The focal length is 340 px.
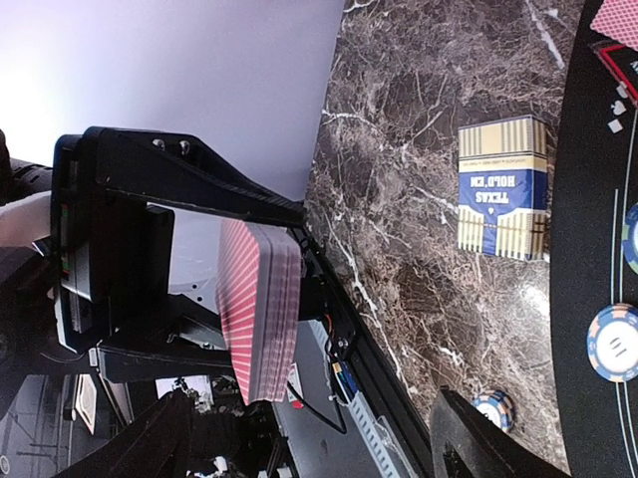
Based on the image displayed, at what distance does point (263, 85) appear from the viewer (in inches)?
19.71

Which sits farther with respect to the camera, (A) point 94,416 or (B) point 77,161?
(A) point 94,416

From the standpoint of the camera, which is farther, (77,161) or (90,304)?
(90,304)

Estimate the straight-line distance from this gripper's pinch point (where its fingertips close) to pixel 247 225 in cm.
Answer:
6.4

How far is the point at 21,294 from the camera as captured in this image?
0.245ft

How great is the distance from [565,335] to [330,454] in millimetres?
456

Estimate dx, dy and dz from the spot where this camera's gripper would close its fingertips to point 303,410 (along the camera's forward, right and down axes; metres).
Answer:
(0.510, -0.012, 0.278)

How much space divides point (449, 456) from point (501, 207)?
0.546ft

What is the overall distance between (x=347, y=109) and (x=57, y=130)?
1.484 ft

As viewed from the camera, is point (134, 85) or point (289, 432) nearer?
point (134, 85)

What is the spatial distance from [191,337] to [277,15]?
48.2cm

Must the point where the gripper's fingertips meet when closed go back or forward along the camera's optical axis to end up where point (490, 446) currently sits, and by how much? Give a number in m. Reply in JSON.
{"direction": "back", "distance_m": 0.035}

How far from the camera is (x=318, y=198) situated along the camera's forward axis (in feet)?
1.728

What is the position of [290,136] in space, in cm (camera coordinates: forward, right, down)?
(56.7, -3.3, -17.6)

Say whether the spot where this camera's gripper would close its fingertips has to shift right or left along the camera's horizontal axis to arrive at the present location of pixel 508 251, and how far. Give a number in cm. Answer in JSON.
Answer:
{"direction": "right", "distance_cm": 12.6}

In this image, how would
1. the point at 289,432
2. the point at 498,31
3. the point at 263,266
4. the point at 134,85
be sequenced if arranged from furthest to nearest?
the point at 289,432, the point at 134,85, the point at 498,31, the point at 263,266

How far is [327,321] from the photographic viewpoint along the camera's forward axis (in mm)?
478

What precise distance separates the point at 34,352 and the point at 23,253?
3.3 centimetres

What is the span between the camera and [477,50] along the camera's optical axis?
22.1cm

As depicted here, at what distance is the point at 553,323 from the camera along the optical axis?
17.3 centimetres

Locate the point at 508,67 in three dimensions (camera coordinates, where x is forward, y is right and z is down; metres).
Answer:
(0.195, 0.143, -0.124)

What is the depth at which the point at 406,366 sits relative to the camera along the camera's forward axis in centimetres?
32.4

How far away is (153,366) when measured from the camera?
0.425 ft

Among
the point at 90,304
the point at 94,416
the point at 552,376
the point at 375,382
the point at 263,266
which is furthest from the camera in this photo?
the point at 94,416

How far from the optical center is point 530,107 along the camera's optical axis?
18.5 centimetres

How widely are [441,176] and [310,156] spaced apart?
35.5 cm

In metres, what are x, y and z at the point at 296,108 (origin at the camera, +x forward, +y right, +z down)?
(0.539, -0.022, -0.218)
